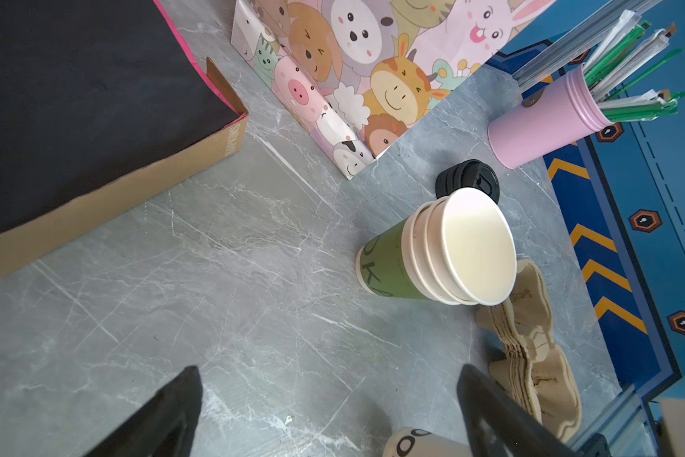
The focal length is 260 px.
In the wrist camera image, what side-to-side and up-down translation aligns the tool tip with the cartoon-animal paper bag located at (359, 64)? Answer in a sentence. The move is 25 millimeters to the right and 106 millimeters up.
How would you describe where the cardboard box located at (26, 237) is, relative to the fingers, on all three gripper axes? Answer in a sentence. Travel 190 millimeters to the left, 11 millimeters up and 82 millimeters forward.
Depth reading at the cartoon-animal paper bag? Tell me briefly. I'd estimate 233 millimeters.
